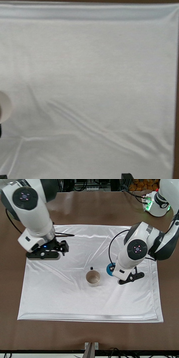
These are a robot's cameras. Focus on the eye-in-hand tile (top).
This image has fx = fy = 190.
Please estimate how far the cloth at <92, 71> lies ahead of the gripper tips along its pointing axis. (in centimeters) 30.7 cm.
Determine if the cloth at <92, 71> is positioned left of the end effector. Nope.
